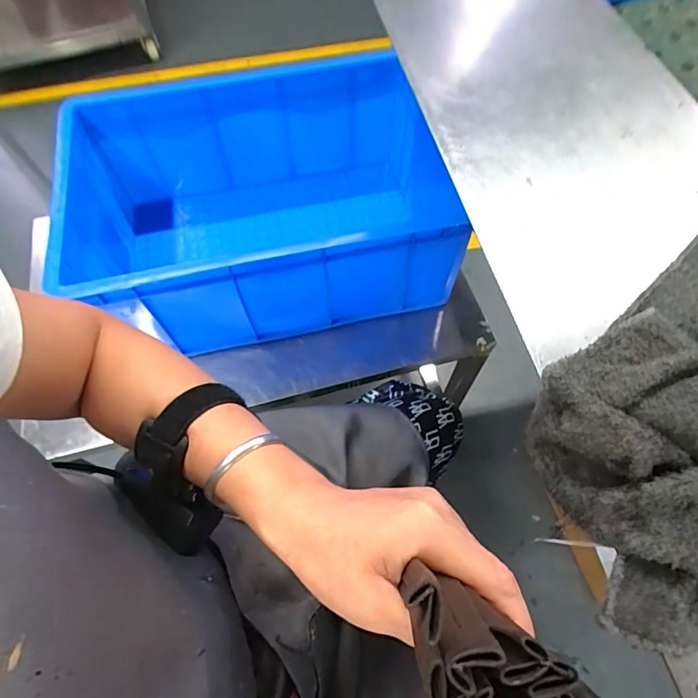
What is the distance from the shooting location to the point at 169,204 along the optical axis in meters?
0.909

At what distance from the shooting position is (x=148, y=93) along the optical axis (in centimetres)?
72.3

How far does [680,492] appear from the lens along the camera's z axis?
0.201m

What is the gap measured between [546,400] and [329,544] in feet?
0.434

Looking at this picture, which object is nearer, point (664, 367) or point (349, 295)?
point (664, 367)

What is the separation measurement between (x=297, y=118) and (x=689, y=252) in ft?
2.319

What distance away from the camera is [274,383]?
0.704m

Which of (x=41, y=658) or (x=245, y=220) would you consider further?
(x=245, y=220)

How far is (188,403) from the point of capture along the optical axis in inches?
11.47

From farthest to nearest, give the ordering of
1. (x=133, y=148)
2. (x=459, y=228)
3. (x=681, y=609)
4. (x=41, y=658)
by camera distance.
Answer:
(x=133, y=148) → (x=459, y=228) → (x=681, y=609) → (x=41, y=658)

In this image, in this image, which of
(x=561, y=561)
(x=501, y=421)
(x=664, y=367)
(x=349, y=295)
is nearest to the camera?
(x=664, y=367)

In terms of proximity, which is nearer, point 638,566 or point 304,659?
point 638,566

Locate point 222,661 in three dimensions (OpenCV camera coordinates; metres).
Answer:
(-0.066, 0.164, 0.240)

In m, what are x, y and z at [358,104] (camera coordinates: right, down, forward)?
(0.016, -0.422, 0.793)

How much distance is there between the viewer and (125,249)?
795 mm

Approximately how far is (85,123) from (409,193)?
0.544 m

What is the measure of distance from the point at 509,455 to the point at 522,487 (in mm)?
82

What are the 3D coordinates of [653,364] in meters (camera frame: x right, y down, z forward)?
(0.151, 0.008, 0.227)

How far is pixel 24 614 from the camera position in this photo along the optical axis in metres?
0.141

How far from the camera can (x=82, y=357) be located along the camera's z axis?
291 millimetres

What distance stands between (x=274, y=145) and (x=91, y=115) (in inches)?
12.15

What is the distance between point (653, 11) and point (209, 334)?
24.67 inches

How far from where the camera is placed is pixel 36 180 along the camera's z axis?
1.797 meters
